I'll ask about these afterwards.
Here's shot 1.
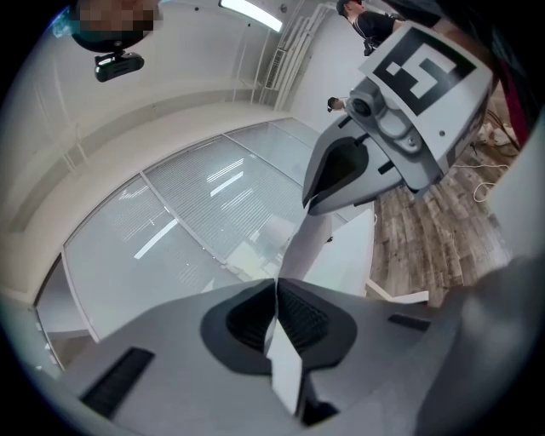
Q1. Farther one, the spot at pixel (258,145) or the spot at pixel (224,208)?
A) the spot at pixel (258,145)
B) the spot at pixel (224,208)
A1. A

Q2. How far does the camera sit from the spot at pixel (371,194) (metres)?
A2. 0.1 m.

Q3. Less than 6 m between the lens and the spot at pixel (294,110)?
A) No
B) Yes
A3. B

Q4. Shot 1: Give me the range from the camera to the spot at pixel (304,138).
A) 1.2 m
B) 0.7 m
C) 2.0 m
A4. C

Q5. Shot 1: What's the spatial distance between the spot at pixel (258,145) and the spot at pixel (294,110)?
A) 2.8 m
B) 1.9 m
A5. B

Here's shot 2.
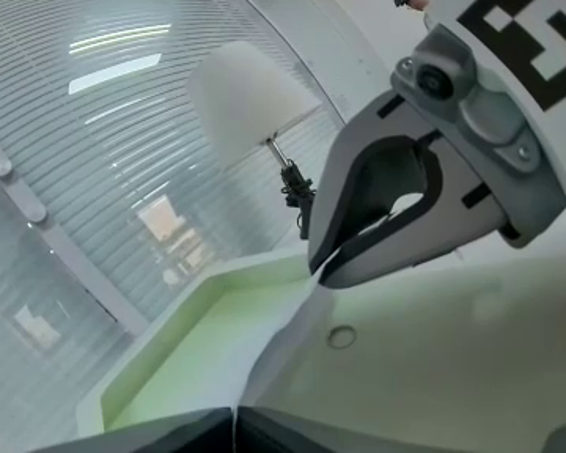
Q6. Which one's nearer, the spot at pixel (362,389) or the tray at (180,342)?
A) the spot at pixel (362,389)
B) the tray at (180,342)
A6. A

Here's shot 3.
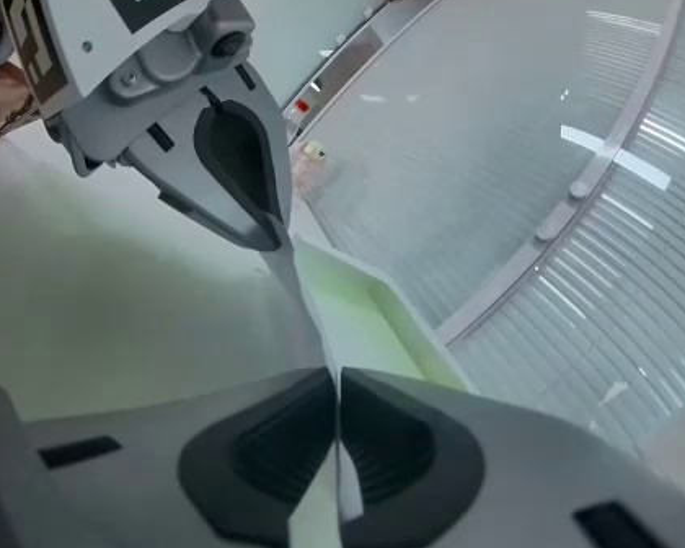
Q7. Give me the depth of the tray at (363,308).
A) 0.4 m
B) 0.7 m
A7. A

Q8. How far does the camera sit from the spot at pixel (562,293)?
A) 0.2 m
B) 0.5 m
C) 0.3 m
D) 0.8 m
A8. C

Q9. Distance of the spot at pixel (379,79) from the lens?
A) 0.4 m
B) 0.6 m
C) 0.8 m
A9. C

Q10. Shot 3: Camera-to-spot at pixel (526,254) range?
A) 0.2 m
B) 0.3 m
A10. B

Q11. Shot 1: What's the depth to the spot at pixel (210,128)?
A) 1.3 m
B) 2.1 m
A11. A

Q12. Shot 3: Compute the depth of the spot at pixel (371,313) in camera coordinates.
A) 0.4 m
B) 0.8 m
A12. A

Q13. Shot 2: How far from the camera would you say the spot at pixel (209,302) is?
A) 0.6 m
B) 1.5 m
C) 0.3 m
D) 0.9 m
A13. C

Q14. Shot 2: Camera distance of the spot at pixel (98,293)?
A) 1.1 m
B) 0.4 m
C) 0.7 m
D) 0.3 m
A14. D

